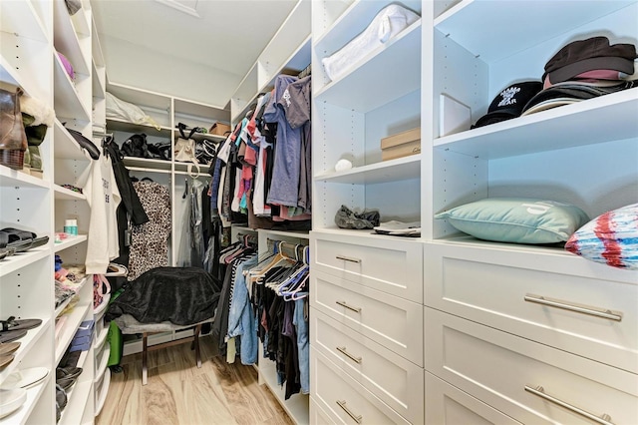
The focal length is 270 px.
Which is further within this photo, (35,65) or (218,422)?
(218,422)

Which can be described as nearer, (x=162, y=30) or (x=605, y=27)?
(x=605, y=27)

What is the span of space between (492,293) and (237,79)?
330 centimetres

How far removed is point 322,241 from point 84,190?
4.80ft

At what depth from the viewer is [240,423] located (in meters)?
1.63

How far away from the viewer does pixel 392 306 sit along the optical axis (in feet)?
2.92

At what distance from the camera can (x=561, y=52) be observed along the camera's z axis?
0.67m

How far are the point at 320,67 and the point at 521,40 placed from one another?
31.5 inches

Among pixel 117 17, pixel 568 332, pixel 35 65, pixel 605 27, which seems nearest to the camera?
pixel 568 332

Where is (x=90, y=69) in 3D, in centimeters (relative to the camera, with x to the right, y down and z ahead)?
(-131, -82, 153)

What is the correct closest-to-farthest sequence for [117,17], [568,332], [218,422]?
[568,332], [218,422], [117,17]

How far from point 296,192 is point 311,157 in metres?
0.19

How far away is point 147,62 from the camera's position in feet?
8.57

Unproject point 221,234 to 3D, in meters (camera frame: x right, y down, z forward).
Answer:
(-1.02, 0.23, 2.78)

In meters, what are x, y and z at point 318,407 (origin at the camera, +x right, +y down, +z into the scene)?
(0.00, 0.93, 1.28)

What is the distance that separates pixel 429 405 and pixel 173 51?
331 cm

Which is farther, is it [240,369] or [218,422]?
[240,369]

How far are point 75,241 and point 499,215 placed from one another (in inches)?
67.3

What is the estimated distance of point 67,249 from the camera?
1.57 m

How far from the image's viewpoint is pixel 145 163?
2.55 meters

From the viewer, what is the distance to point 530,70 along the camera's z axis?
87 cm

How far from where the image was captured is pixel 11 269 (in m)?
0.62

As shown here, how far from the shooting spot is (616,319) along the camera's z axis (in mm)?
467
